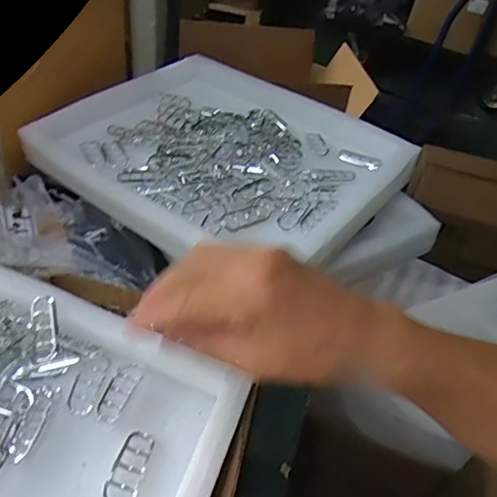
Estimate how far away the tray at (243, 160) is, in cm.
58.1
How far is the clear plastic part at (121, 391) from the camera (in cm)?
38.2
